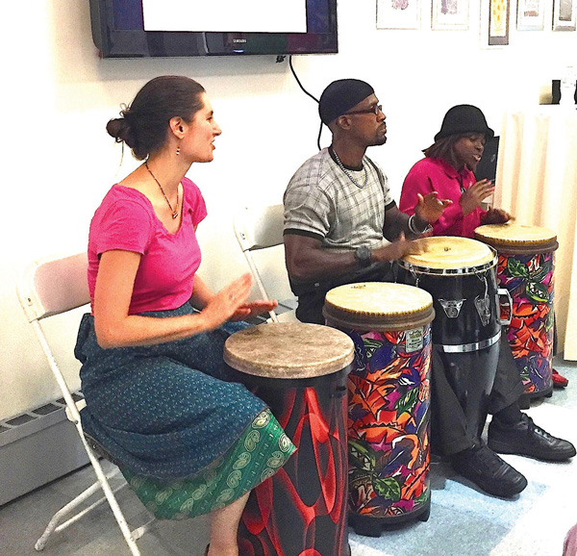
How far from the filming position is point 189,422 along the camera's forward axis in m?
1.83

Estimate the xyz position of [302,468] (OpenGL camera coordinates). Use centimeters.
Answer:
(3, -47, -192)

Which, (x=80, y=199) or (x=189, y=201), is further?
(x=80, y=199)

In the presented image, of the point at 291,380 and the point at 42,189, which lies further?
the point at 42,189

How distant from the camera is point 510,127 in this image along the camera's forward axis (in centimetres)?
355

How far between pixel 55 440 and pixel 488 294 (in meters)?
1.50

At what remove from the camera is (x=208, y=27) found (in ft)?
9.00

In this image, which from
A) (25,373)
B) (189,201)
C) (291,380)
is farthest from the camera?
(25,373)

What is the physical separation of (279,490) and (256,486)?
86 mm

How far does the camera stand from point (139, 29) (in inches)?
99.4

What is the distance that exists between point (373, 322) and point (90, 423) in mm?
791

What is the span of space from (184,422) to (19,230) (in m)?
1.00

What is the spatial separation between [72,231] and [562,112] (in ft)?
7.00

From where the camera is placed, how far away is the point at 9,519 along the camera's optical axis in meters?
2.42

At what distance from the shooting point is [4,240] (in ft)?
7.94

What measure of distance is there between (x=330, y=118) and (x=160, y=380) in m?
1.19

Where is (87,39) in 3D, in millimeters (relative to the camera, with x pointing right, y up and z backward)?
(-652, 774, -2521)

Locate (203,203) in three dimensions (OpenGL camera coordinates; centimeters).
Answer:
(-25, 22, -224)

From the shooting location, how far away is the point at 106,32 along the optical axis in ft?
7.98

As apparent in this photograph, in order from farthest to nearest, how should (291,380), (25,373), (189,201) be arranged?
1. (25,373)
2. (189,201)
3. (291,380)

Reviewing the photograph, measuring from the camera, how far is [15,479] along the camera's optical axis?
2.50 metres

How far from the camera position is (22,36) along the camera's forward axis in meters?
2.36
